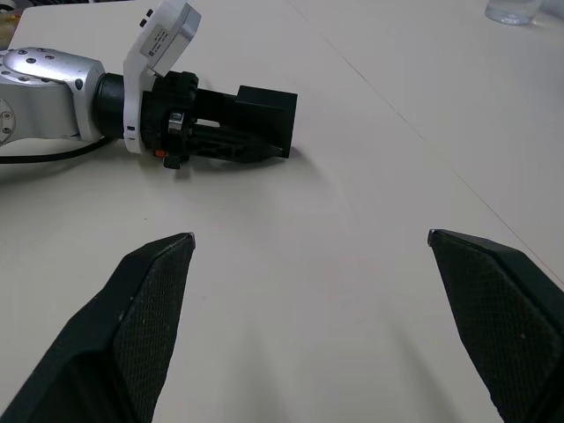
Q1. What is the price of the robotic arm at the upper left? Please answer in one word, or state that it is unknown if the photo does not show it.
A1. Unknown

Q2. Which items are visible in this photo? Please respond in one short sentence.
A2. The photo shows a robotic arm with a black gripper, a black cable, a clear glass object, a pale work surface and two dark gripper fingers in the foreground.

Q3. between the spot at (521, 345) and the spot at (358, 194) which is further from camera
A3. The spot at (358, 194).

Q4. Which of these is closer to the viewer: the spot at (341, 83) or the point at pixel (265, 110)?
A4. The point at pixel (265, 110).

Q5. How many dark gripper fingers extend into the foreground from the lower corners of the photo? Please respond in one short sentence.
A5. There are two dark gripper fingers in the foreground.

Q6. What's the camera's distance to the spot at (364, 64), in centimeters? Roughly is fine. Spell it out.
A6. Forty-four centimetres.

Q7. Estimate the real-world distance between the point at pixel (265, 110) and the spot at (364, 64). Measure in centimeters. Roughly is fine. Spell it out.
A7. Twenty-three centimetres.

